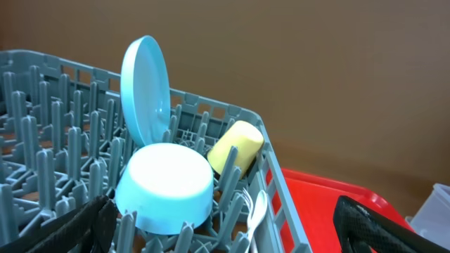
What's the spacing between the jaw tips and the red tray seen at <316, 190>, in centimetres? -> roughly 43.4cm
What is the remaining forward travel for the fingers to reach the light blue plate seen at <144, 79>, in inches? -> roughly 12.0in
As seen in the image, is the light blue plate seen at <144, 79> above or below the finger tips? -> above
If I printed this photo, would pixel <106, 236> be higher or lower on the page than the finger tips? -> lower
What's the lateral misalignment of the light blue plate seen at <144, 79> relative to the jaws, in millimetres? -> left 136mm
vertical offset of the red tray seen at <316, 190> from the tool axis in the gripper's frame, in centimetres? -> down 25.5cm
